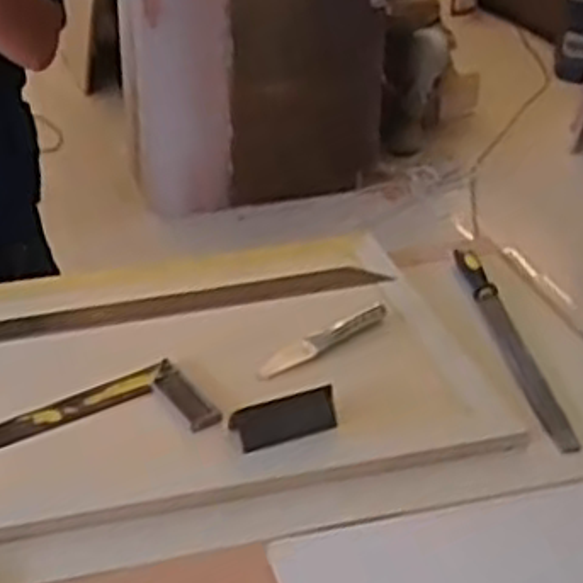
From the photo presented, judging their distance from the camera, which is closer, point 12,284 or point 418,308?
point 418,308

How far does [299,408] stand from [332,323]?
226mm

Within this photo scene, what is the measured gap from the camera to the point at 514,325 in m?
1.355

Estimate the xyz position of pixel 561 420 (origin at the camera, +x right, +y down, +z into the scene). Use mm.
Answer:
(300, 143, 1194)

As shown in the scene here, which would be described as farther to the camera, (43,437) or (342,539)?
(43,437)

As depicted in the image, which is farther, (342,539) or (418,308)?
(418,308)

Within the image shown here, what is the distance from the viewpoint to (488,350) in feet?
4.266

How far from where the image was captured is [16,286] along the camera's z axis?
1562mm

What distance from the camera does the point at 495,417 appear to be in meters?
1.152

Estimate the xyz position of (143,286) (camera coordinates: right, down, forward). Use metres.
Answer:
(-0.211, -0.007, 1.485)

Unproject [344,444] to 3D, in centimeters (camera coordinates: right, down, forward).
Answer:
(5.7, 16.8, 116.6)

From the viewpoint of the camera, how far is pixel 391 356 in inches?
50.81

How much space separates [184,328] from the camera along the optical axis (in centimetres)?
129.0

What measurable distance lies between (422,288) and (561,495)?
509 mm

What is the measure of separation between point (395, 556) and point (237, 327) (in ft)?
1.381

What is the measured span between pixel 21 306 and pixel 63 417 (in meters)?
0.341

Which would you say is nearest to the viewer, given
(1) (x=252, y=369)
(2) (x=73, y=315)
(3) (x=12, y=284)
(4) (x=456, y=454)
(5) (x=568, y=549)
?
(5) (x=568, y=549)

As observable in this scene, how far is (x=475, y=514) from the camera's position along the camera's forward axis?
3.184 ft

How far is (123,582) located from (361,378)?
440 mm

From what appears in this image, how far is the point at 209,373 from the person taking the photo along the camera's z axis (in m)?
1.260

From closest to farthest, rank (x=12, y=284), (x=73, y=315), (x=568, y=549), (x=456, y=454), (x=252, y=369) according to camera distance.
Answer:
(x=568, y=549), (x=456, y=454), (x=252, y=369), (x=73, y=315), (x=12, y=284)

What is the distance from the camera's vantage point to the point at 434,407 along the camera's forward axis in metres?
1.193

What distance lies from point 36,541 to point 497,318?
657 mm
